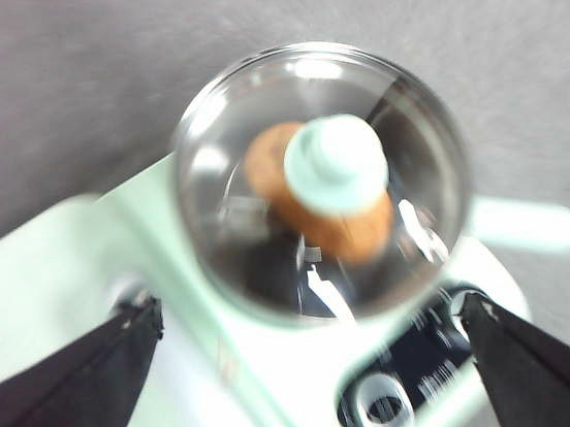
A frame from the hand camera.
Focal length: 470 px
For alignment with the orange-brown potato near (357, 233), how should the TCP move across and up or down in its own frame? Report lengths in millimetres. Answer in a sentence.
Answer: To line the gripper up with the orange-brown potato near (357, 233) in its own frame, it should move 22 millimetres to the right and 32 millimetres down.
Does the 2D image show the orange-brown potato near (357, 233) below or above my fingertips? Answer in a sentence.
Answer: In the 2D image, the orange-brown potato near (357, 233) is above the fingertips.
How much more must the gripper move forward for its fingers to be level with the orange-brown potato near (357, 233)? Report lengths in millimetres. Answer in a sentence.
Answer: Along the gripper's pointing direction, the orange-brown potato near (357, 233) lies ahead of the fingertips by 116 millimetres.
